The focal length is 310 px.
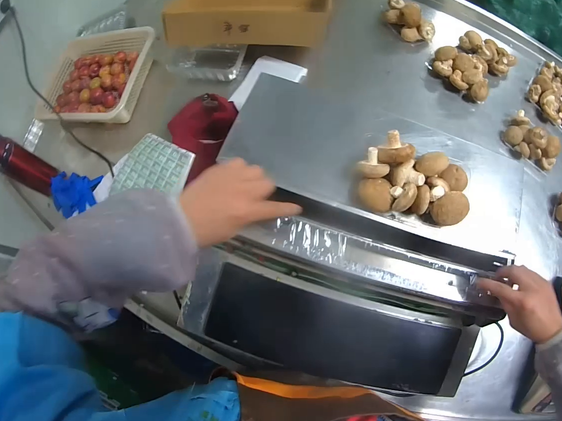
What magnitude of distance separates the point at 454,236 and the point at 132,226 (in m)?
0.426

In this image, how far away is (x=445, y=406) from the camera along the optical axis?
1.597 feet

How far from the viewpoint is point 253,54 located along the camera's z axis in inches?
25.05

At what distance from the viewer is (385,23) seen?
0.651 m

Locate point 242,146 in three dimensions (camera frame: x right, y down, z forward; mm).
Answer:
(-57, -92, 442)

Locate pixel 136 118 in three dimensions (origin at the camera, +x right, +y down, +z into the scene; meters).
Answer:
(-0.364, -0.207, 0.669)

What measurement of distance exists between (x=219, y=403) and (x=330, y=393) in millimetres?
127

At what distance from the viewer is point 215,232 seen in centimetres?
31.8

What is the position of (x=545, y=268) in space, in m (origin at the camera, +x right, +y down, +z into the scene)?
(0.588, 0.160, 0.502)

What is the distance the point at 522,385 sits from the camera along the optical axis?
1.473ft

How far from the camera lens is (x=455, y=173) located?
15.04 inches

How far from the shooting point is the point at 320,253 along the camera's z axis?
40.6 centimetres

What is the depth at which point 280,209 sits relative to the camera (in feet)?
1.120

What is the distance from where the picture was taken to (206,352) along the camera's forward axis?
508 mm
